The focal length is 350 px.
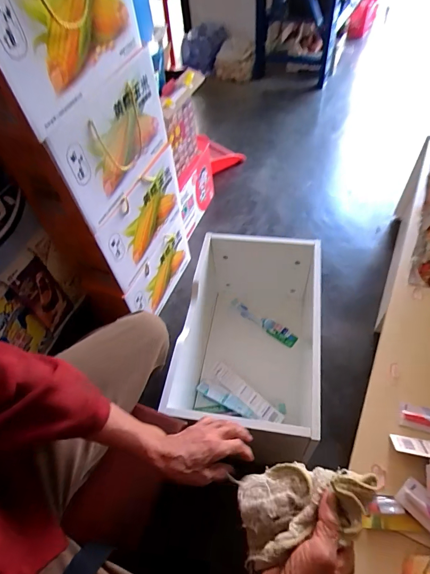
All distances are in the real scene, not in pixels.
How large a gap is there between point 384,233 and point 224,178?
2.135ft

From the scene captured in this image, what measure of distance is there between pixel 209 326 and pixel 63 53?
726 mm

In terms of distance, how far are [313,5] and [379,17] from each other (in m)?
0.816

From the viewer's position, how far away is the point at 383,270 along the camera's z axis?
1.133m

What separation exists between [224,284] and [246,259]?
0.458 ft

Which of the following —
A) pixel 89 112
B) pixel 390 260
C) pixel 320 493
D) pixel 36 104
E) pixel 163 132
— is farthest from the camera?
pixel 390 260

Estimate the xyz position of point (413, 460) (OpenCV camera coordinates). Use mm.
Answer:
(289, 253, 508)

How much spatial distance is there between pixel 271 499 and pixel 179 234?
82.5cm

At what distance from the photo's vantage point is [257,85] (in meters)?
1.757

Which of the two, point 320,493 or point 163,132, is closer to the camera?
point 320,493

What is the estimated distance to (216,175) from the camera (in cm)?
143.2

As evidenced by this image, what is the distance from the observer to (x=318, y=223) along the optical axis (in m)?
1.261

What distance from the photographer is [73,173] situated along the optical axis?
2.015ft

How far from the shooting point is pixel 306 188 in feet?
4.393

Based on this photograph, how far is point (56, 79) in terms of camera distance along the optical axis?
0.529 metres

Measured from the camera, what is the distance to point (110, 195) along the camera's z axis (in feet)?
2.356

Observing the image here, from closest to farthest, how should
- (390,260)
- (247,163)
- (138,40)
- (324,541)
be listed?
(324,541) < (138,40) < (390,260) < (247,163)

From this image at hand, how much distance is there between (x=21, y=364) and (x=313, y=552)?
1.129ft

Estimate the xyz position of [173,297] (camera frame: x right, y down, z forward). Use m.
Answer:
(-0.136, 0.034, 1.150)

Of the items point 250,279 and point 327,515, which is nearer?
point 327,515

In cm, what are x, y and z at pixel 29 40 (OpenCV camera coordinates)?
(-24.9, -33.0, 46.7)

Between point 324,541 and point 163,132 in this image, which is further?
point 163,132

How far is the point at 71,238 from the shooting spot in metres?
0.761
